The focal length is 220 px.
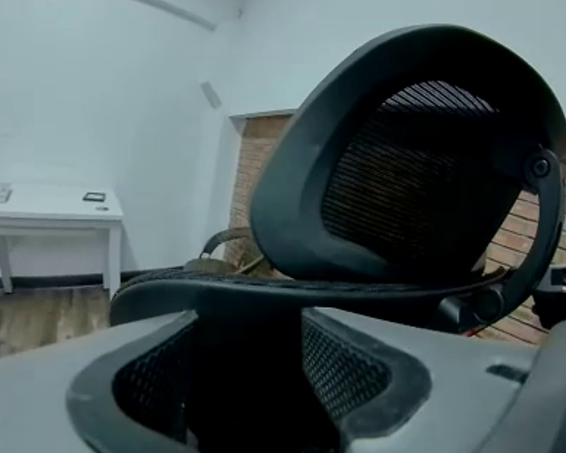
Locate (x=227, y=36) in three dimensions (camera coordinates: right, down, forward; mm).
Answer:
(-411, -1556, 1398)

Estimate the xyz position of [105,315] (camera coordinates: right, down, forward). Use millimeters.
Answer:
(-1122, 614, 1132)

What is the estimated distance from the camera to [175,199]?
1612 mm

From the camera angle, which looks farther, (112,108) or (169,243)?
(169,243)

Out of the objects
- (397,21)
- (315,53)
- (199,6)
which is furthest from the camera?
(199,6)

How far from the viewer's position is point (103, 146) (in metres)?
1.112

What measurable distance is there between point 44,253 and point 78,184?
1.830 feet

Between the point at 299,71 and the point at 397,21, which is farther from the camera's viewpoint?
the point at 299,71

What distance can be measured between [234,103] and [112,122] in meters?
0.892

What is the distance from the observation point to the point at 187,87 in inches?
54.03

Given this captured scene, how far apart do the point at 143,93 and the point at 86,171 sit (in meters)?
0.668

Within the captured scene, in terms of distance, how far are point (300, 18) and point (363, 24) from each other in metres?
0.466

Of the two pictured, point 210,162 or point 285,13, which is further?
point 210,162

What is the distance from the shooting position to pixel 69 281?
1.181 m

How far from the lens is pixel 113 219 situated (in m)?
0.847

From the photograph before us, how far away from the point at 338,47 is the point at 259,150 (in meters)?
0.871

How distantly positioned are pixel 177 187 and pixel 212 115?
650 millimetres

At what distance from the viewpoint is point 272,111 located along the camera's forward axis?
125.0cm

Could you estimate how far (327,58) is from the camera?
0.966 metres

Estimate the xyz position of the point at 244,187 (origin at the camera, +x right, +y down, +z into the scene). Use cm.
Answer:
(-29.6, -30.4, 169.6)

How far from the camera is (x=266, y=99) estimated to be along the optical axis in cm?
127.0

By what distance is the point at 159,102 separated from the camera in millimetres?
1272

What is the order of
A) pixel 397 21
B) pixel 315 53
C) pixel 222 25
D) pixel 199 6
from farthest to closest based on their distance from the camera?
pixel 222 25 > pixel 199 6 > pixel 315 53 > pixel 397 21
